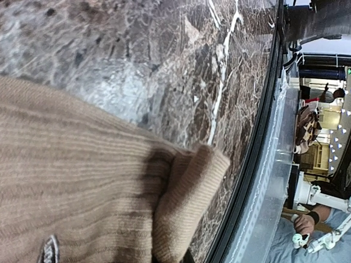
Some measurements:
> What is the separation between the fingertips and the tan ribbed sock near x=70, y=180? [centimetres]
Around 6.5 centimetres, I'd say.
